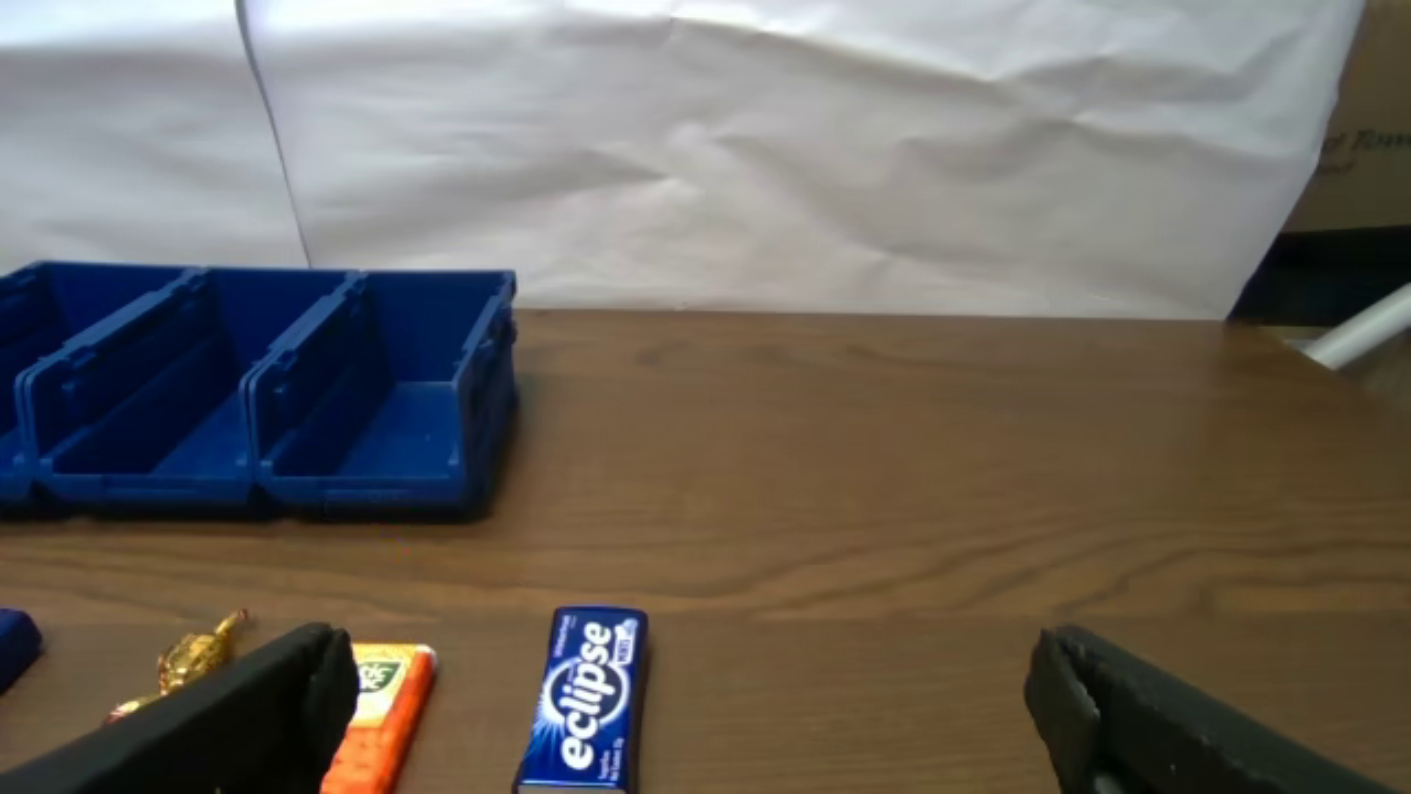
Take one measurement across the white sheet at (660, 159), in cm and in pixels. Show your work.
Physical size ~ 81.3 cm
Edge pixels: (287, 159), (1317, 159)
Size in pixels = 1317 - 287 = 1030 px
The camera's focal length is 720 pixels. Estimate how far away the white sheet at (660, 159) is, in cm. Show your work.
Depth = focal length * physical size / size in pixels = 720 * 81.3 / 1030 = 56.8 cm
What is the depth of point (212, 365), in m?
0.454
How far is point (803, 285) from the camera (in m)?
0.616
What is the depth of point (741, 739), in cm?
27.3
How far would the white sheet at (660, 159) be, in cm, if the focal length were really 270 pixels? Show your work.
Depth = focal length * physical size / size in pixels = 270 * 81.3 / 1030 = 21.3 cm
